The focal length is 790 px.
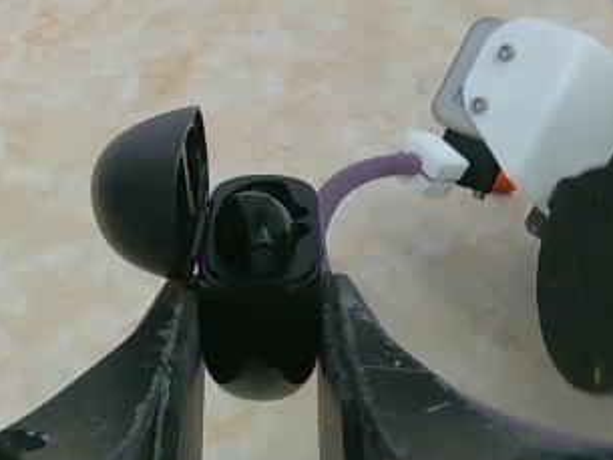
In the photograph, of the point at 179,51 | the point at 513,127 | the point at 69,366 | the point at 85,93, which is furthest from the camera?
the point at 179,51

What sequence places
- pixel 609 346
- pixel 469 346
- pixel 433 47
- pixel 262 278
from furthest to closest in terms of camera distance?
pixel 433 47
pixel 469 346
pixel 609 346
pixel 262 278

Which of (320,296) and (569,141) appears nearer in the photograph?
(320,296)

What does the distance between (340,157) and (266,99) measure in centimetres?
6.2

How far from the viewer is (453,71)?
280 millimetres

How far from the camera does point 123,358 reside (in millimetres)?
102

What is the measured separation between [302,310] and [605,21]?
1.649 ft

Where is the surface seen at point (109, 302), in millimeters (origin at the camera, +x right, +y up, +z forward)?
(-86, -31, 340)

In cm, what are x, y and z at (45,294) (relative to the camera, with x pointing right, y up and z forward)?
(-11.4, -2.8, 33.8)

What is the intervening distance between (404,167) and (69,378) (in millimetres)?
160

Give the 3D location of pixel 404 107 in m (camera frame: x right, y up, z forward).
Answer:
(0.057, 0.072, 0.459)

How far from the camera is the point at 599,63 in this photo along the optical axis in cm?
25.7

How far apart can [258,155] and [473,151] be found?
0.548 feet

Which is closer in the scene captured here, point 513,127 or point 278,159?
point 513,127

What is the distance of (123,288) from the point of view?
0.346 metres

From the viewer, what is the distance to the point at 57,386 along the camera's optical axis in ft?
1.015

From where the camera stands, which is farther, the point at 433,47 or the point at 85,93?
the point at 433,47

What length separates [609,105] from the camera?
26.3 centimetres

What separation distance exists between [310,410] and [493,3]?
14.06 inches

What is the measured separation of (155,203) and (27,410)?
21.3 cm

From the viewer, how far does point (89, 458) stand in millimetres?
68

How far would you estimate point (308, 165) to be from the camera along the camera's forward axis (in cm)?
41.6

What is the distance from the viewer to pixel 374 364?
102mm
